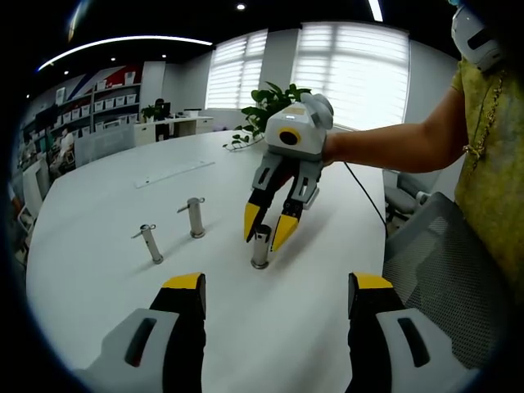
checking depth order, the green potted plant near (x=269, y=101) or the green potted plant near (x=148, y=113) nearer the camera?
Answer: the green potted plant near (x=269, y=101)
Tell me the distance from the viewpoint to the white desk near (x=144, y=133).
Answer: 1.982m
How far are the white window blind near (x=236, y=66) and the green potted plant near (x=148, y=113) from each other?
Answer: 1.974m
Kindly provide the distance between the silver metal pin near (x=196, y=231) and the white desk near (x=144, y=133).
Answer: 2.779m
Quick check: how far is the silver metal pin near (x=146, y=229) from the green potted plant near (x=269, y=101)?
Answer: 0.825m
